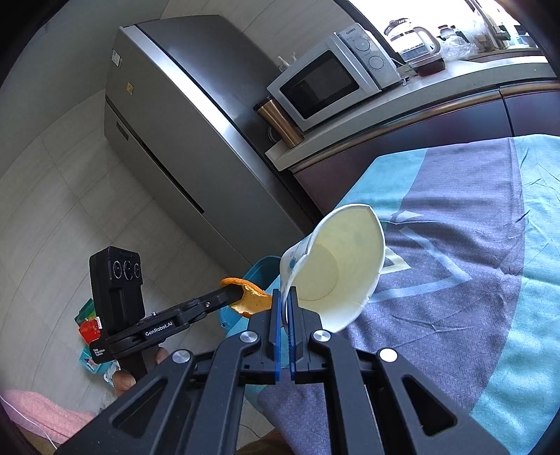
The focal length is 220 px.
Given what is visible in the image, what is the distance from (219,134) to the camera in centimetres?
61.2

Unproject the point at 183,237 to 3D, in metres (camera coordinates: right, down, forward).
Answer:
(-0.680, -0.037, 1.393)

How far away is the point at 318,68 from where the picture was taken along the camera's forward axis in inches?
21.14

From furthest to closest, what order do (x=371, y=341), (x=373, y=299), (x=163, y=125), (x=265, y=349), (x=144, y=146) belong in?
(x=144, y=146), (x=163, y=125), (x=373, y=299), (x=371, y=341), (x=265, y=349)

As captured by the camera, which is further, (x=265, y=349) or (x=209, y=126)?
(x=209, y=126)

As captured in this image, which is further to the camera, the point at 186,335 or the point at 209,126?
the point at 186,335

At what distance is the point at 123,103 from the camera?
2.159 feet

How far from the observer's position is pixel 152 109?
632mm

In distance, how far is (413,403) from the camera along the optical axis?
0.156 feet

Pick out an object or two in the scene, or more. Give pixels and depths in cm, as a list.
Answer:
- cup (336, 266): 16.3 cm

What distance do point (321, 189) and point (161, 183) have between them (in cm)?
89.4

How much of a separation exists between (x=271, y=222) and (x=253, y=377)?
773 millimetres

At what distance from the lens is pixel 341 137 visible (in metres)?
0.528

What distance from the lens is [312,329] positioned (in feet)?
0.291

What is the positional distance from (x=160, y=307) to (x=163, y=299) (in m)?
0.058

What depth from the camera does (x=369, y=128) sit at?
0.471m

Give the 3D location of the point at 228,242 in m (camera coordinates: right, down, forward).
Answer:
(-0.294, 0.002, 1.162)

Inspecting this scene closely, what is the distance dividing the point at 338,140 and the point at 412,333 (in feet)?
1.778
